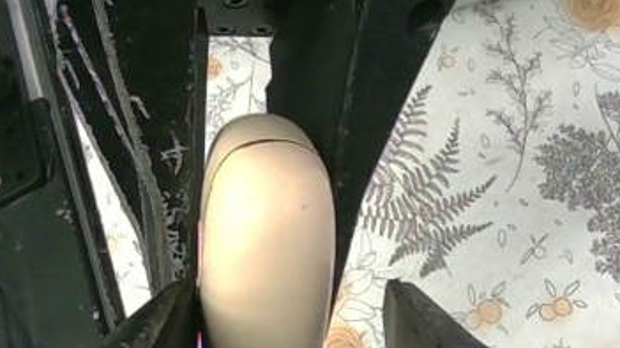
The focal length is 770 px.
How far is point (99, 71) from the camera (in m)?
0.161
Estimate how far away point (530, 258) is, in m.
0.408
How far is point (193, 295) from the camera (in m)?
0.137
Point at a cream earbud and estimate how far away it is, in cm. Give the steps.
Pixel: (269, 204)
Edges: (200, 263), (332, 263)
Size in pixels = 332 - 200 = 132 px
True size ≈ 2.3 cm
Depth = focal length · true size / size in pixels = 770 · 2.3 / 132 = 13.4 cm
